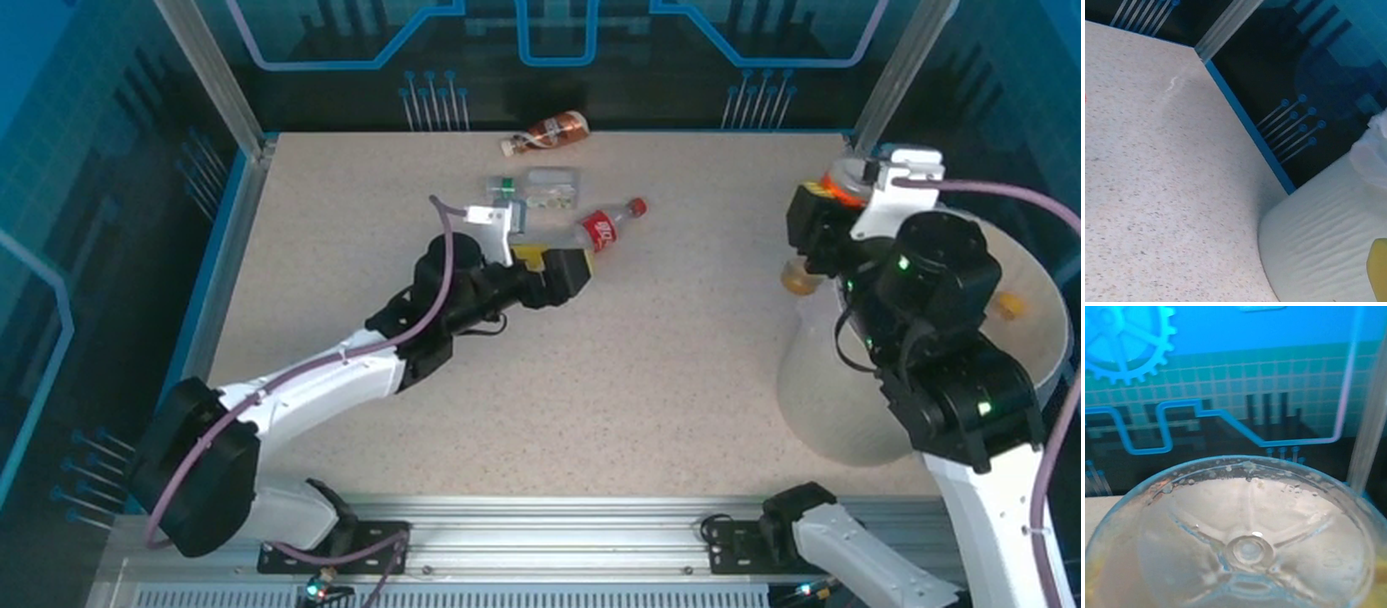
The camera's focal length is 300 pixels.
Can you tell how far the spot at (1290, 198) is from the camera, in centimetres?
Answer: Approx. 50.5 centimetres
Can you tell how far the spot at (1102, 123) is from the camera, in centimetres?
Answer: Approx. 40.7 centimetres
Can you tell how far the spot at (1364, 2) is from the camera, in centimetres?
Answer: Approx. 60.9 centimetres
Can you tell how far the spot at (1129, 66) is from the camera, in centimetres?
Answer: Approx. 52.6 centimetres
